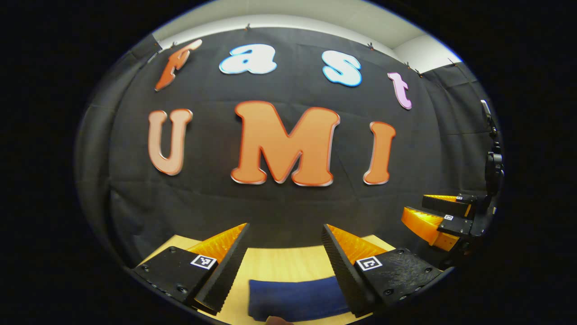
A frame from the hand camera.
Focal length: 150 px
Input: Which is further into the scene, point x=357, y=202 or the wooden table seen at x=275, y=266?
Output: point x=357, y=202
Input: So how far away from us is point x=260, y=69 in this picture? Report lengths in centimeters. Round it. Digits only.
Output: 42
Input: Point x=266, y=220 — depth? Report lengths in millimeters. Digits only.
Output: 533
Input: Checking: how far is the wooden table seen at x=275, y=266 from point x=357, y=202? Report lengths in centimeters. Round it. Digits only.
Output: 45
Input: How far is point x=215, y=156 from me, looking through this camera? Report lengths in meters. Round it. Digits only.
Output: 0.46
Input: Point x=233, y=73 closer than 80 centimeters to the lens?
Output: Yes
